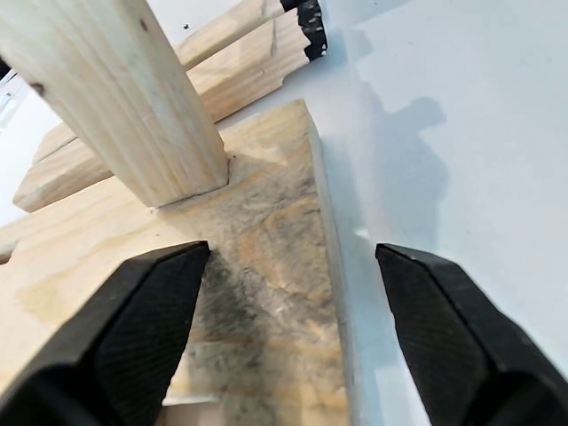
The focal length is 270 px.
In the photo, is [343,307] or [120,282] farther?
[343,307]

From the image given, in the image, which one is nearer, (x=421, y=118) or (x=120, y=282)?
(x=120, y=282)

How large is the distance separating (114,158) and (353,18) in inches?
7.36

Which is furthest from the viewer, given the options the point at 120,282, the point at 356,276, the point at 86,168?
the point at 86,168

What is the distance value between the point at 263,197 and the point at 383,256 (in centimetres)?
4.9

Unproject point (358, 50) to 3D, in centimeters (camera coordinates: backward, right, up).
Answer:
(-17.5, 4.5, 11.9)

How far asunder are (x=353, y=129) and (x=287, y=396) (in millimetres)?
132

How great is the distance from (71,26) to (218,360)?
11.2 cm

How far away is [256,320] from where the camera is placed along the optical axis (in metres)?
0.085

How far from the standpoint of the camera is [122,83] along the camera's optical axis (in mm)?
92

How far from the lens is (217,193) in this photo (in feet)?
0.370

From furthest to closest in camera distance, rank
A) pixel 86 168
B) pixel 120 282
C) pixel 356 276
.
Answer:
pixel 86 168
pixel 356 276
pixel 120 282

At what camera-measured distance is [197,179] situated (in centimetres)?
11.2

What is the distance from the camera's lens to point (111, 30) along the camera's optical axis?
8.2 cm

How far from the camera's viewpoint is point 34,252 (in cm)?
13.9

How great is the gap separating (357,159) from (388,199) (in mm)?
30

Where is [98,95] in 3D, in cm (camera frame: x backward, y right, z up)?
(-9.3, -6.7, 4.8)

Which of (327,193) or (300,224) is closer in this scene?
(300,224)

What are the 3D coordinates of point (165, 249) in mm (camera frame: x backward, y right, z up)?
(-84, -39, -5)

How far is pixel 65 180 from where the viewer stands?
0.187 m

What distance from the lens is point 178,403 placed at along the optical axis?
0.085 meters

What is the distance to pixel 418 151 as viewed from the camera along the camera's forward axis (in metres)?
0.129
